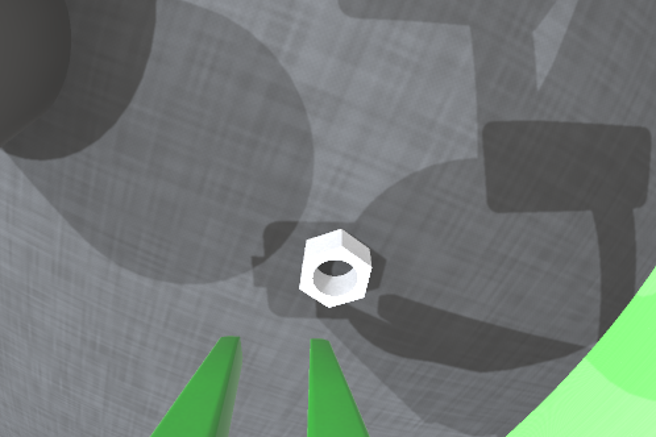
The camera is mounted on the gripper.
Q: Tell me if the tool tip is pointed at the surface at (x=257, y=202) with no more than 50 mm of miss. Return a boolean.
A: True
Q: What left-right shift would put the TCP in line with the nut @ (x=341, y=283)? In millimetres, please.
A: Right 17 mm.
Q: depth from camera for the nut @ (x=341, y=283)
In millimetres, please.
A: Approx. 129 mm.
Q: Estimate how far from the lens the surface at (x=257, y=202) is. In millimetres, please.
A: Approx. 125 mm.
